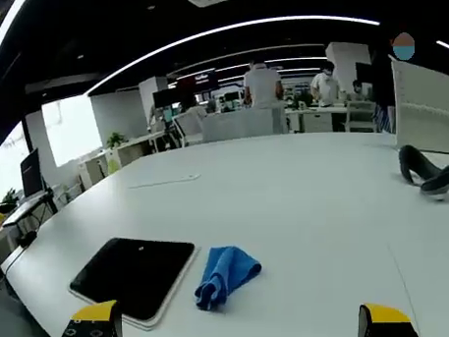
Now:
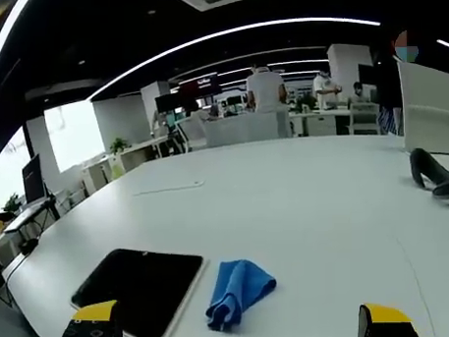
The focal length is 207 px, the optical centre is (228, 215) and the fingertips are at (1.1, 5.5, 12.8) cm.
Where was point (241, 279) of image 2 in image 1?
[228, 263]
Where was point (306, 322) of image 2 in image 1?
[290, 305]
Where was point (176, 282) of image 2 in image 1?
[169, 267]
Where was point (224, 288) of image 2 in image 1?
[212, 270]
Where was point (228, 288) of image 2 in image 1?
[215, 269]
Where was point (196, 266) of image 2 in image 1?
[187, 253]
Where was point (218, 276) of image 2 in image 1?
[208, 261]
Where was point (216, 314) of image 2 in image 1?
[204, 294]
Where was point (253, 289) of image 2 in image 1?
[240, 272]
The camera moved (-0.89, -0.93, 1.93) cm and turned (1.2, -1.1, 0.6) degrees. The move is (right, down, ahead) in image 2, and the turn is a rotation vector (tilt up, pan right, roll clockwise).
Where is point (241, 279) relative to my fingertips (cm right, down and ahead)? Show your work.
Match in image 1: (228, 263)
Lens distortion: too large to triangulate
Depth by eye ≈ 23.4 cm
Right of the camera ≈ 1.5 cm
Down from the camera ≈ 7.5 cm
Offset = (right, down, depth) − fingertips = (1.5, 7.5, 23.4) − (1.1, 5.5, 12.8) = (0.4, 2.0, 10.6) cm
Between the fingers? no
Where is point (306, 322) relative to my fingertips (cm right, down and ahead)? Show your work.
Match in image 1: (290, 305)
Lens distortion: too large to triangulate
Depth by eye ≈ 19.1 cm
Right of the camera ≈ 8.3 cm
Down from the camera ≈ 11.6 cm
Offset = (right, down, depth) − fingertips = (8.3, 11.6, 19.1) − (1.1, 5.5, 12.8) = (7.2, 6.1, 6.3) cm
Between the fingers? no
